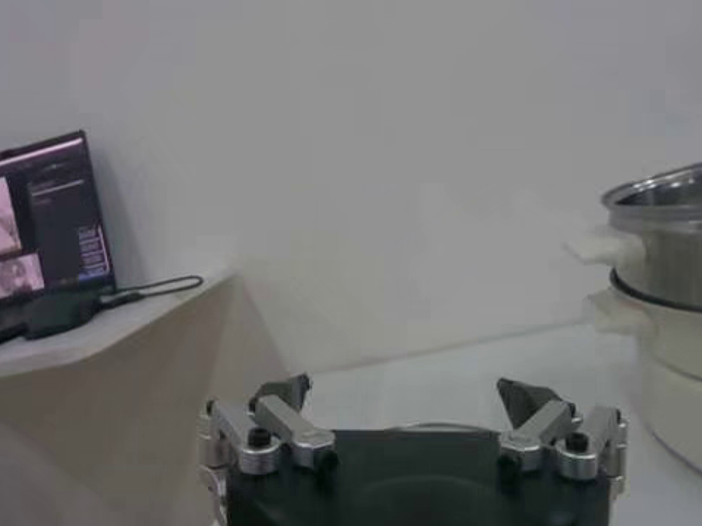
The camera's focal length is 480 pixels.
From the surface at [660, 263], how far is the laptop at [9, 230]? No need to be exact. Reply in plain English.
Straight line: 911 mm.
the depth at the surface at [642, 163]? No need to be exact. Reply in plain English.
I'd say 654 mm.
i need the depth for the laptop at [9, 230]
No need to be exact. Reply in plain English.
I'd say 813 mm.
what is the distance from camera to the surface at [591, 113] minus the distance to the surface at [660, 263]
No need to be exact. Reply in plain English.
About 328 mm further away.
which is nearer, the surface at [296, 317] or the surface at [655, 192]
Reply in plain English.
The closer one is the surface at [655, 192].
